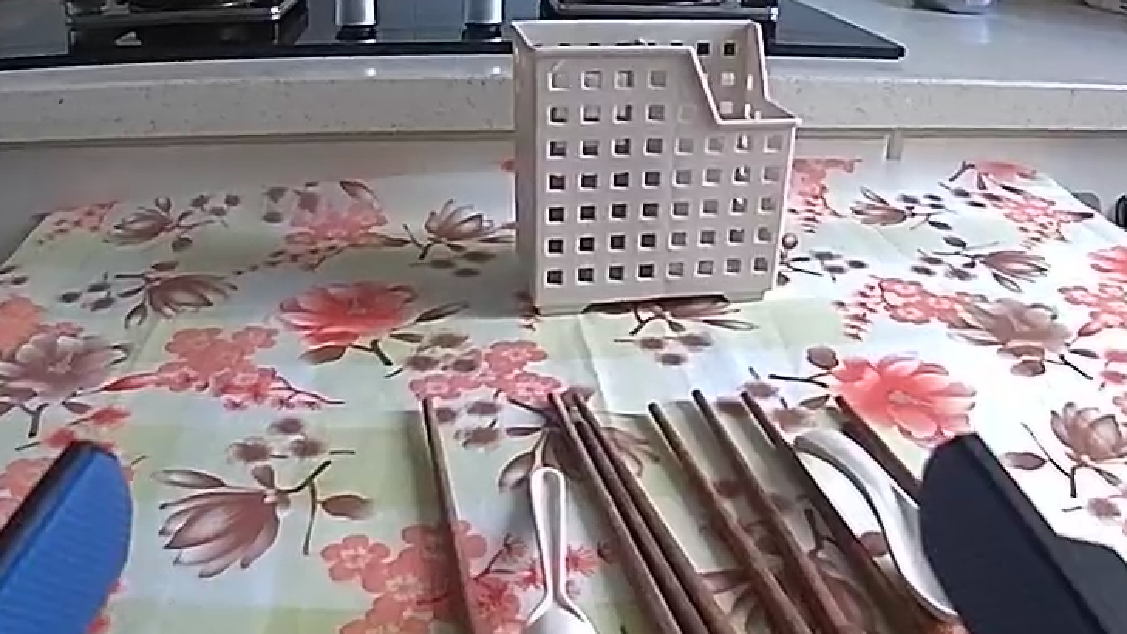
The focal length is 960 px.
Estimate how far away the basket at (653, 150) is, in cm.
52.4
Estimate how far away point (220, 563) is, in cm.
32.1
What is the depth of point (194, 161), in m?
0.65
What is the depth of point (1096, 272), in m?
0.57
